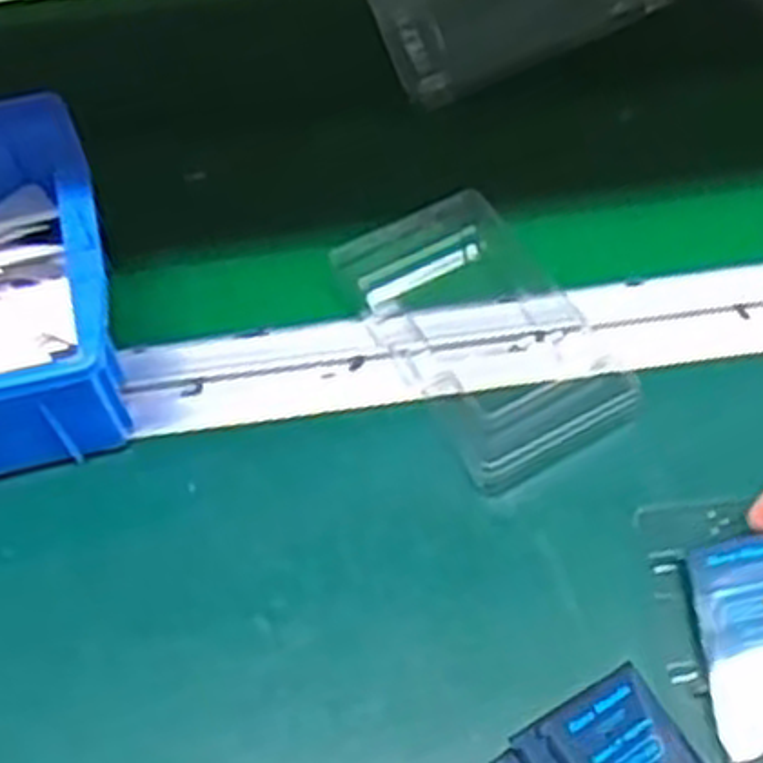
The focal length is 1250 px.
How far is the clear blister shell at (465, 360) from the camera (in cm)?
50.9
